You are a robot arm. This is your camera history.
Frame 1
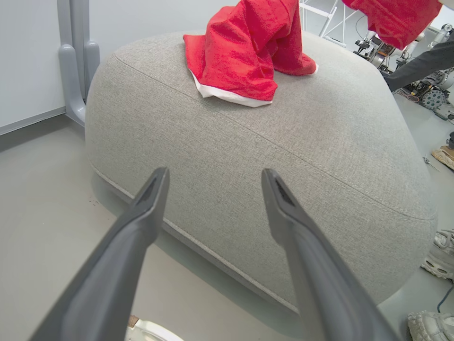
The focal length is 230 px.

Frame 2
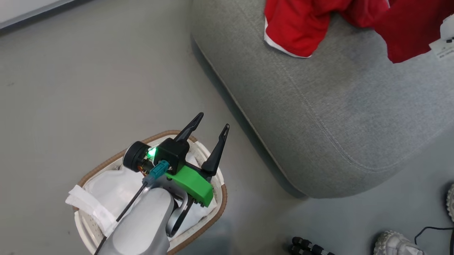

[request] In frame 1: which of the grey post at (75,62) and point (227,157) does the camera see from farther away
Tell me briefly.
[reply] The grey post at (75,62), by depth.
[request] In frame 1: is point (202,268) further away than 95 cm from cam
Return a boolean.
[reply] False
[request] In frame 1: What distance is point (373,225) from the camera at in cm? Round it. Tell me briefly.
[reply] It's 29 cm away.
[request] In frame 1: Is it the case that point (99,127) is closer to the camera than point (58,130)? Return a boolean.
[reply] True
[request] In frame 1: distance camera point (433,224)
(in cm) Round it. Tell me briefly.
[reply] Roughly 30 cm.
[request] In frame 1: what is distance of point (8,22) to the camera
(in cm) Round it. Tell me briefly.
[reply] Around 40 cm.
